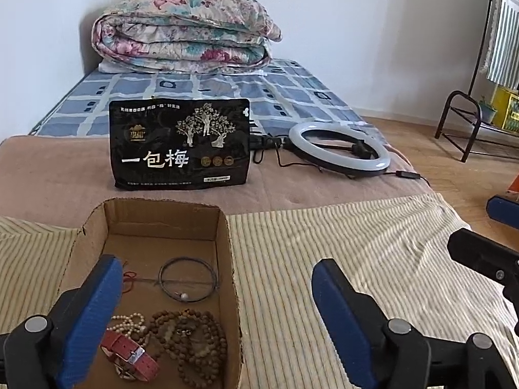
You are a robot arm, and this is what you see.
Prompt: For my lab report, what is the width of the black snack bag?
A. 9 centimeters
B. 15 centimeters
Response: B

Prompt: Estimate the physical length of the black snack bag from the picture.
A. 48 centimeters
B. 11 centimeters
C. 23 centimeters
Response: C

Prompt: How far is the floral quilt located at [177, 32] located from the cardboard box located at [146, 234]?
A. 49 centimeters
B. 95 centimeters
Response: B

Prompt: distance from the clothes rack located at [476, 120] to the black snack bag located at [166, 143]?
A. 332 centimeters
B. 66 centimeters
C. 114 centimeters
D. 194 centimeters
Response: D

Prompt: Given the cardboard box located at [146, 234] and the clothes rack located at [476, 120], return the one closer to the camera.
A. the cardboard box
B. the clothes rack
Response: A

